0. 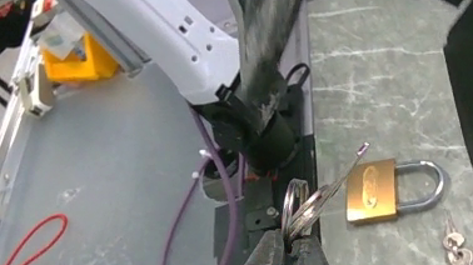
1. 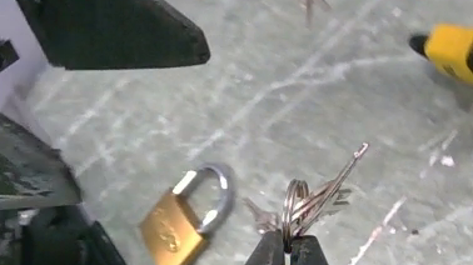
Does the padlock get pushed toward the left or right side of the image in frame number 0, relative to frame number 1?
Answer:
Right
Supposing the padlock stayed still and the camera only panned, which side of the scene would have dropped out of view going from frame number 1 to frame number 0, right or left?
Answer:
Right
